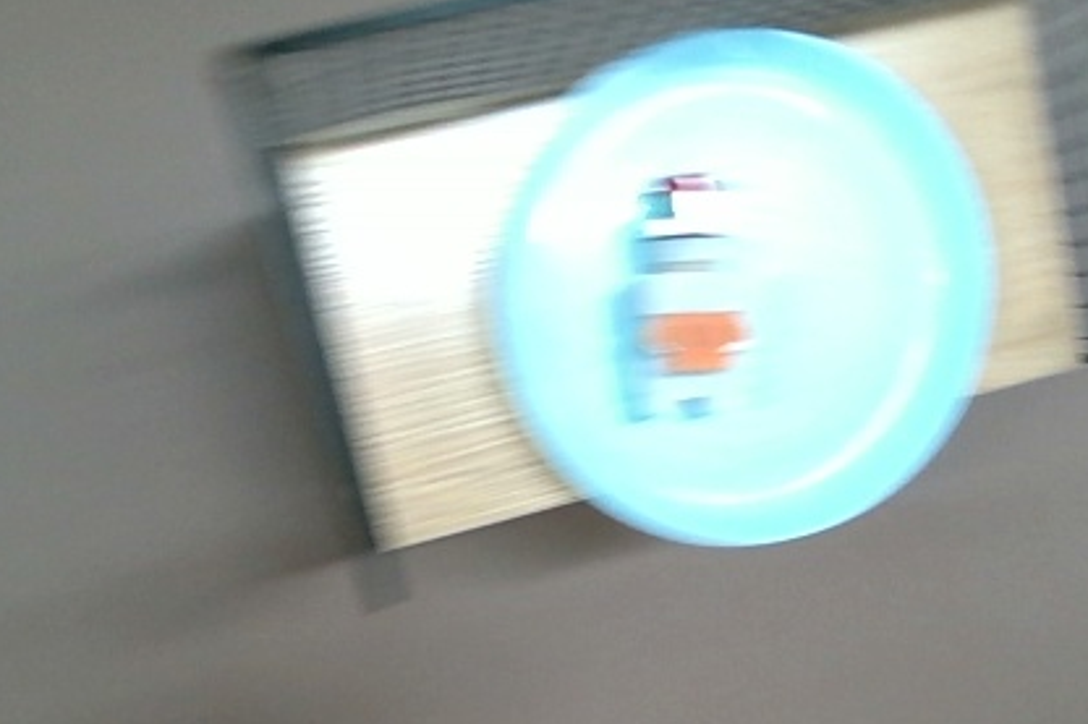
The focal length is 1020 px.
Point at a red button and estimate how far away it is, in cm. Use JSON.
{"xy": [676, 333], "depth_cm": 36.8}
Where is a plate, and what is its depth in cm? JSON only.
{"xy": [861, 270], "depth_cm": 38.1}
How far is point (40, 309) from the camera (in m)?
0.498
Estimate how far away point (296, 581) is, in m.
0.531
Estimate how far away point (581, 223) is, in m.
0.361
